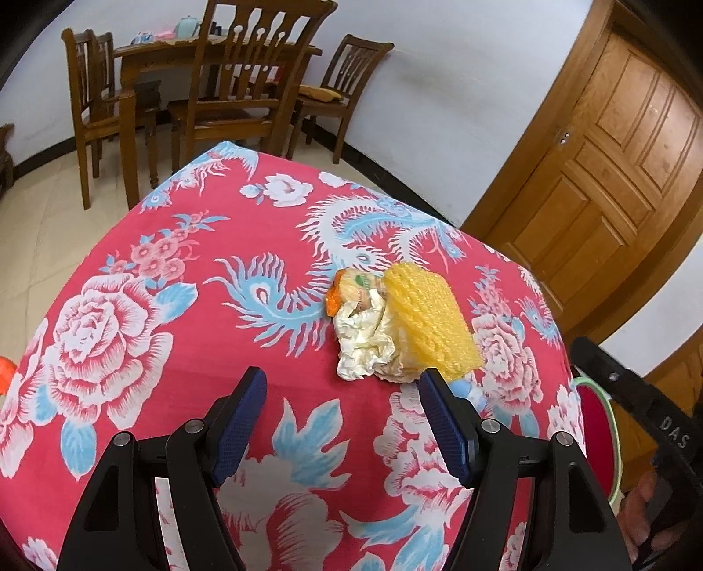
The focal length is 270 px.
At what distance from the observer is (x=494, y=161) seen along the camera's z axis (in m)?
1.063

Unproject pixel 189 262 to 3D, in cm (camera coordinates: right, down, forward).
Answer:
(-12.4, -3.1, 18.9)

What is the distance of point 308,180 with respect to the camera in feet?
1.050

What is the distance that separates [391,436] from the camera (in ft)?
0.528

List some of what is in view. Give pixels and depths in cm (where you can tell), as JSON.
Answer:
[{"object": "yellow foam net", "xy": [429, 321]}, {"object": "pale blue scrap", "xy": [464, 389], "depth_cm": 17.1}, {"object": "crumpled white wrapper", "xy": [369, 343], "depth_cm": 16.0}, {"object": "red flowered tablecloth", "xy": [132, 316], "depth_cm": 14.6}, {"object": "orange snack packet", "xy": [352, 286], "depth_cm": 20.0}]

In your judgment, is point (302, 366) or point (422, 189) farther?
point (422, 189)

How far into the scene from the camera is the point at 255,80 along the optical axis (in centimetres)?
68.4

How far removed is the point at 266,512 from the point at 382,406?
0.336 feet

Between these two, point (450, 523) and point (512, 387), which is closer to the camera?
point (450, 523)

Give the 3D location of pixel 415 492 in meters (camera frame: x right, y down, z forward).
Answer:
(0.045, 0.124, 0.139)

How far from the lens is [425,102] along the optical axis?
45.91 inches

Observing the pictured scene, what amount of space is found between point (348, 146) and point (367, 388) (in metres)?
1.871

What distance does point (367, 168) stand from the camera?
1.640m

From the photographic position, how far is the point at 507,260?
392 millimetres

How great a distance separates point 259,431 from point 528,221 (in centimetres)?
164.1

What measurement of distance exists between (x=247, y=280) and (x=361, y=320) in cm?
9.6

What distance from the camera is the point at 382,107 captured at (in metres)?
1.354

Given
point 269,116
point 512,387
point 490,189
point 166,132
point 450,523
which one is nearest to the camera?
point 450,523
